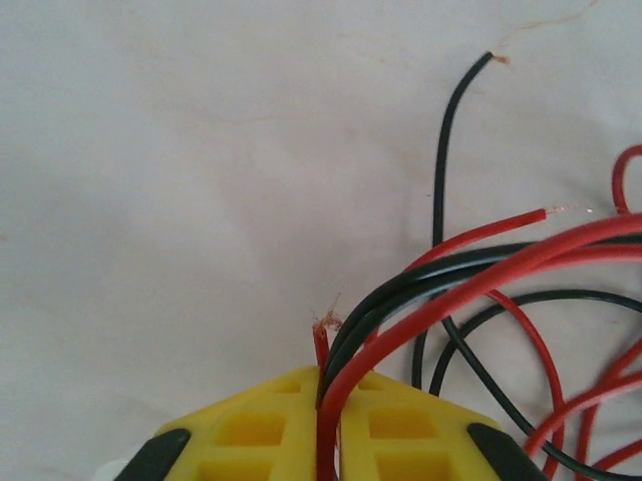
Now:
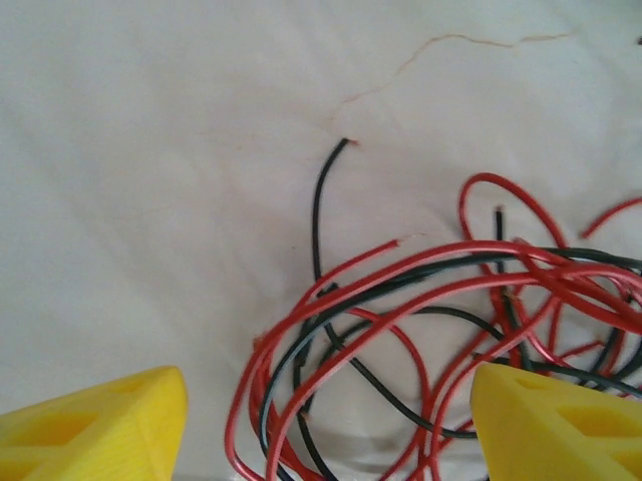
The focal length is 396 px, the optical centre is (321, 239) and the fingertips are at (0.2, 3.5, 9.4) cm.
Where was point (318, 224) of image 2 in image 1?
[447, 169]
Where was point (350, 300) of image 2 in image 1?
[488, 275]
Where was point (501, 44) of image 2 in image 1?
out of view
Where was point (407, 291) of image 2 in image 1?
[556, 271]
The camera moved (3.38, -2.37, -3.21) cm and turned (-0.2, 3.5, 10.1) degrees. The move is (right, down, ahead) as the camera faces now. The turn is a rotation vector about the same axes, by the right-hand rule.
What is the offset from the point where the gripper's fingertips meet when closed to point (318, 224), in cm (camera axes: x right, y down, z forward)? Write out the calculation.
Same point in image 1: (447, 169)
Lens distortion: small
Without the rotation = (447, 169) rotated by (0.2, -3.5, -10.1) degrees = (407, 150)
Shift in x = 407 - 318 = 89 px
Pixels from centre = 407 - 321 = 86 px
Depth = (focal length * move right - pixels from centre * move ahead) / shift = (396 * 3.38 - 86 * (-3.21)) / 89 = (1338.48 - (-276.06)) / 89 = 1614.54 / 89 = 18.1 cm
Right of the camera = (x - centre x) * depth / focal length = (318 - 321) * 18.1 / 396 = -0.1 cm
Down from the camera = (y - centre y) * depth / focal length = (224 - 239) * 18.1 / 396 = -0.7 cm
Offset = (right, down, depth) - fingertips = (-0.1, -0.7, 18.1) - (0.2, 3.5, 9.4) = (-0.3, -4.2, 8.7) cm
Between the fingers? no
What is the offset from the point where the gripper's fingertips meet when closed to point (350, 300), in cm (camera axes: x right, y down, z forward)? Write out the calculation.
Same point in image 1: (488, 275)
Lens distortion: small
Without the rotation = (488, 275) rotated by (0.2, -3.5, -10.1) degrees = (464, 246)
Shift in x = 464 - 350 = 114 px
Pixels from centre = 464 - 321 = 143 px
Depth = (focal length * move right - pixels from centre * move ahead) / shift = (396 * 3.38 - 143 * (-3.21)) / 114 = (1338.48 - (-459.03)) / 114 = 1797.51 / 114 = 15.8 cm
Right of the camera = (x - centre x) * depth / focal length = (350 - 321) * 15.8 / 396 = 1.2 cm
Down from the camera = (y - centre y) * depth / focal length = (300 - 239) * 15.8 / 396 = 2.4 cm
Offset = (right, down, depth) - fingertips = (1.2, 2.4, 15.8) - (0.2, 3.5, 9.4) = (1.0, -1.1, 6.4) cm
Between the fingers? no
